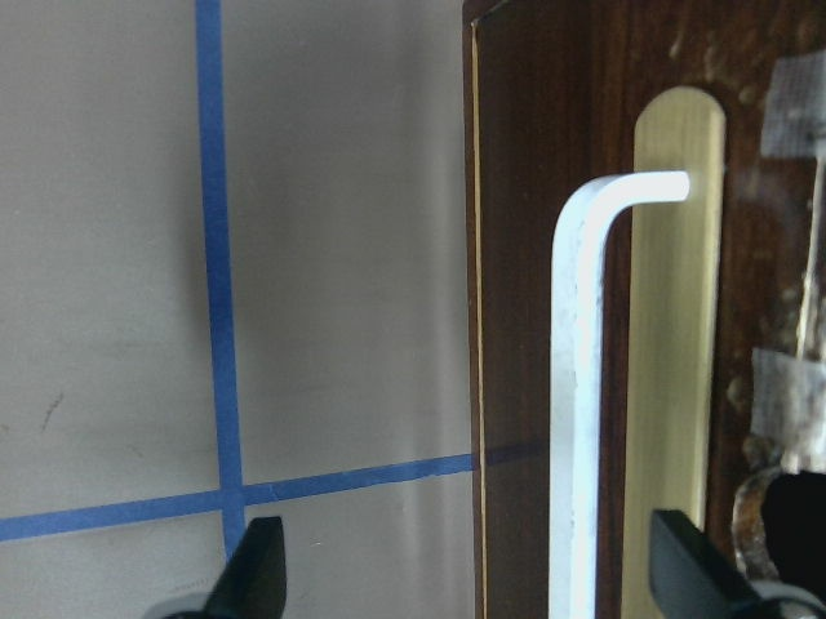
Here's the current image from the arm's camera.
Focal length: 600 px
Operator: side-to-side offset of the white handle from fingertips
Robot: 2.9 centimetres to the right
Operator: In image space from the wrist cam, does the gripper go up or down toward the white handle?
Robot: up
